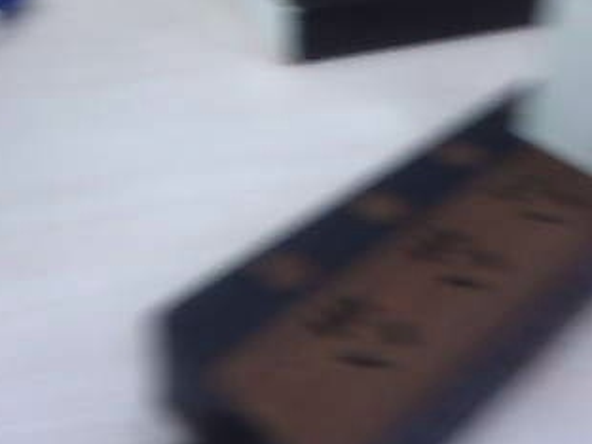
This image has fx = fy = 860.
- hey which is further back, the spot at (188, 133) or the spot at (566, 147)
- The spot at (188, 133) is more distant.
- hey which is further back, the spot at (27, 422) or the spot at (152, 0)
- The spot at (152, 0) is more distant.
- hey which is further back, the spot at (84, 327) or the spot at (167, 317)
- The spot at (84, 327) is more distant.
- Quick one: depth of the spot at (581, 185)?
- Estimated at 27.9 centimetres.
